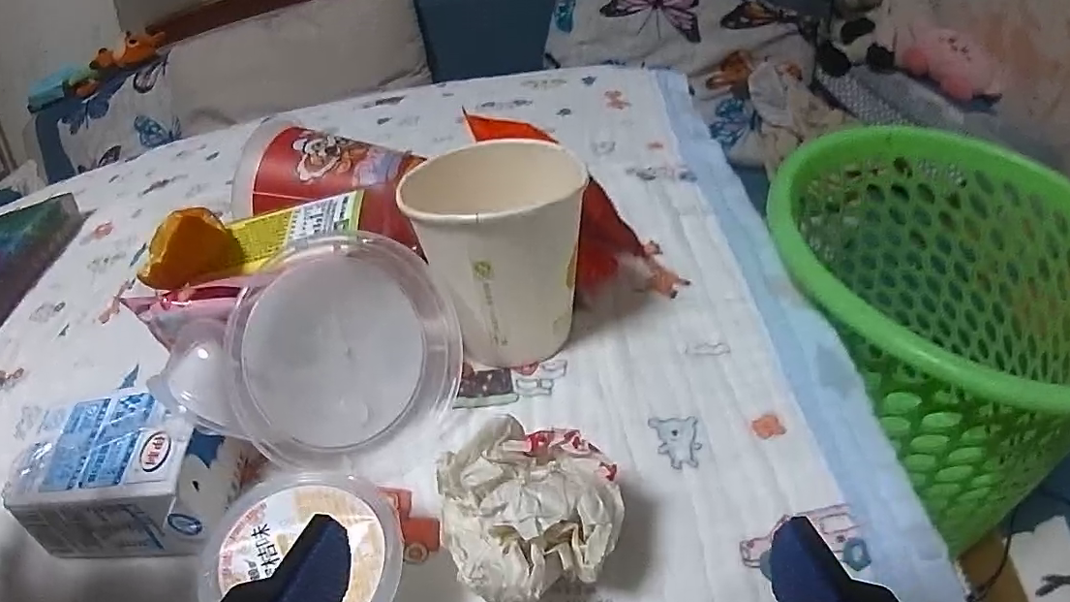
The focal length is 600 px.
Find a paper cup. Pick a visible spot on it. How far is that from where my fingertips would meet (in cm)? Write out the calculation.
Where the fingertips would meet: at (565, 526), depth ≈ 12.9 cm
Paper cup: at (487, 228), depth ≈ 20.9 cm
Forward = object depth − fingertip depth = 20.9 − 12.9 = 8.0 cm
Right of the fingertips ≈ -2.7 cm
Down from the fingertips ≈ -8.4 cm
Straight-line distance = √(forward² + right² + down²) = √(8.0² + (-2.7)² + (-8.4)²) = 11.9 cm
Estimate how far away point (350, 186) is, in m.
0.299
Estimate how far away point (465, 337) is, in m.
0.260
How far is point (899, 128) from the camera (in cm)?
36.1
